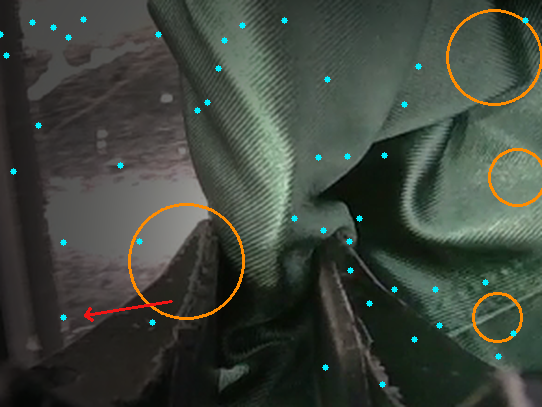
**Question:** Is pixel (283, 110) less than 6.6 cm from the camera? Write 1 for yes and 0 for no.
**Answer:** 0

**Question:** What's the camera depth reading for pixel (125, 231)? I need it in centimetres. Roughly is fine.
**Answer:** 20 cm

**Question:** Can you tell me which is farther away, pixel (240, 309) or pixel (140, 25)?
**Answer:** pixel (140, 25)

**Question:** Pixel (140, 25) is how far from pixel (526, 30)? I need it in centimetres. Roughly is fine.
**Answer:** 10 cm

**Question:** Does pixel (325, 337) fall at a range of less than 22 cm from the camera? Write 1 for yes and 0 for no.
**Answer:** 1

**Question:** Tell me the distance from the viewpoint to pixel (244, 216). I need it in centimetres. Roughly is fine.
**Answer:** 12 cm

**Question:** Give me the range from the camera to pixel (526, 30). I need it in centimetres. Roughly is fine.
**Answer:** 12 cm

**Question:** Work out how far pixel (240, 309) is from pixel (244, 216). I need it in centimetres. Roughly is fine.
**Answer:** 2 cm

